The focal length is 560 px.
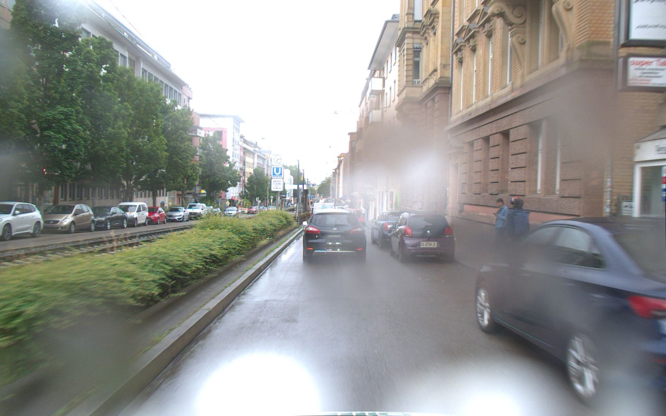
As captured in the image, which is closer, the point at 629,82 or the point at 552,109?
the point at 629,82

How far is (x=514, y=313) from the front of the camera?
6.20 metres

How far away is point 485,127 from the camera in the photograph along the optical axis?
67.1 ft

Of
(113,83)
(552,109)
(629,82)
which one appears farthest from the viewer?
(113,83)

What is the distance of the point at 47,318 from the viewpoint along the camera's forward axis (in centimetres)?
431

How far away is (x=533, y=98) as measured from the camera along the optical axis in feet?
52.0

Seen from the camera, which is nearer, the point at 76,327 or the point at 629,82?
the point at 76,327

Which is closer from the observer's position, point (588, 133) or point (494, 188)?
point (588, 133)

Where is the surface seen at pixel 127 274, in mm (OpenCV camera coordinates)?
(-2299, 730, 6106)

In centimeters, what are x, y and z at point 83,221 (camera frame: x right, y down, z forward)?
(-1447, 90, 3176)

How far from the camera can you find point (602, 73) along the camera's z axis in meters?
12.6

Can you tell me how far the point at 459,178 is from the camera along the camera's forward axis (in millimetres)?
23725

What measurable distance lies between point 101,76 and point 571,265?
41.6 m

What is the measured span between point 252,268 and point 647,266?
9620 millimetres

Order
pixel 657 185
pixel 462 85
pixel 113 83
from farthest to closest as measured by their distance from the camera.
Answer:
pixel 113 83, pixel 462 85, pixel 657 185

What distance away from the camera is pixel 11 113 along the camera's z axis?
81.4 feet

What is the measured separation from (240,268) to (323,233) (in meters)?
2.88

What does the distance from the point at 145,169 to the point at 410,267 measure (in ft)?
117

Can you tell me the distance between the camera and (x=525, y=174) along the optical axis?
53.7 feet

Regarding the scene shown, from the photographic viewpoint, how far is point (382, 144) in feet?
184

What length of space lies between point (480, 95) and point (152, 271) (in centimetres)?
1710

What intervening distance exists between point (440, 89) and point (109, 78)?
25.2 metres

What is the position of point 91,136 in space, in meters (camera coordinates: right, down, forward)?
(-17.24, -4.51, 39.07)
